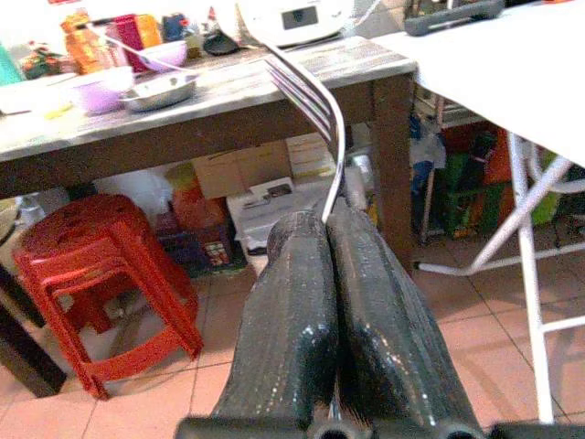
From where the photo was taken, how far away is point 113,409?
97.9 centimetres

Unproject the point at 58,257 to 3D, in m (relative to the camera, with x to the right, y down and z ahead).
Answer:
(-0.522, 0.095, 0.819)

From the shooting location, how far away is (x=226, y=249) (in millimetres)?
1345

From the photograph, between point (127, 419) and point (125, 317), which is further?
point (125, 317)

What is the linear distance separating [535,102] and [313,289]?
39.0 centimetres

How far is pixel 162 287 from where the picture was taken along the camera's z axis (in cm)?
95.6

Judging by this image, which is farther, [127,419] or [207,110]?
[127,419]

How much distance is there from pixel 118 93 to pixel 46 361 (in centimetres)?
81.3

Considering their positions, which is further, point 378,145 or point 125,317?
point 125,317

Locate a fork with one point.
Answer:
(312, 91)

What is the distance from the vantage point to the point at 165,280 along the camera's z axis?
3.205 ft

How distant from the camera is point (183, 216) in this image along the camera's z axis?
1.282 meters

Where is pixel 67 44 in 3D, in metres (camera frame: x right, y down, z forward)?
(-0.650, -0.490, 1.062)

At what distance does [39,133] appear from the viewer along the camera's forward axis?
26.61 inches

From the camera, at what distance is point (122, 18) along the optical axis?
3.471 feet

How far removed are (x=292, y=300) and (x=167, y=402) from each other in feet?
3.528

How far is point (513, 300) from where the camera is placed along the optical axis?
1011 mm

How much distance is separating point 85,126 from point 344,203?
2.255 ft
